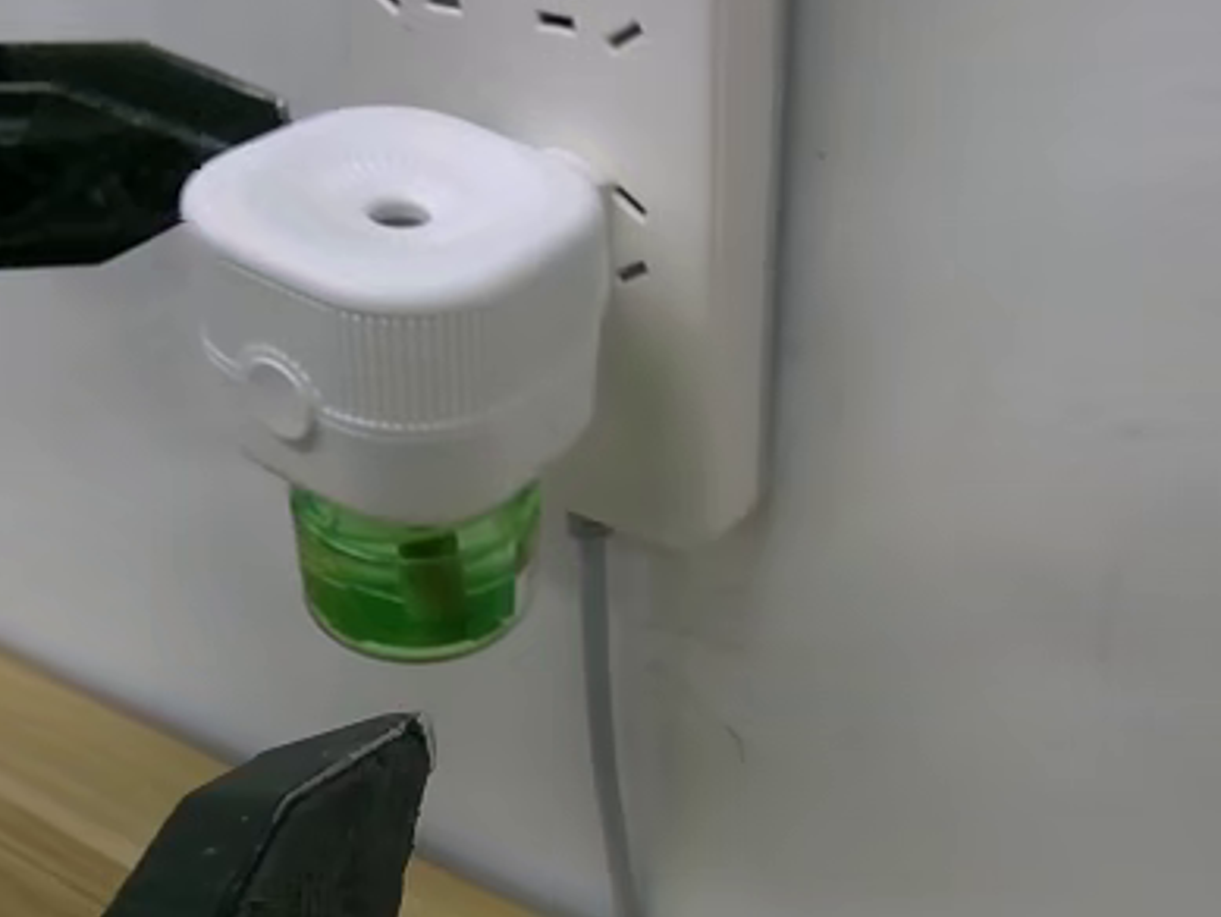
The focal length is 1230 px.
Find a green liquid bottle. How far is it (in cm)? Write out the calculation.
Pixel: (400, 591)
Edges: (303, 575), (532, 572)
Span in the image = √((532 − 303)² + (575 − 572)²) = 229 px
True span ≈ 3.6 cm
Distance from the camera = focal length × true span ÷ span in the image = 1230 × 3.6 ÷ 229 = 19.3 cm
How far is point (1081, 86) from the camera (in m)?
0.195
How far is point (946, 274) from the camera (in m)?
0.224
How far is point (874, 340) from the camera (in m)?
0.238
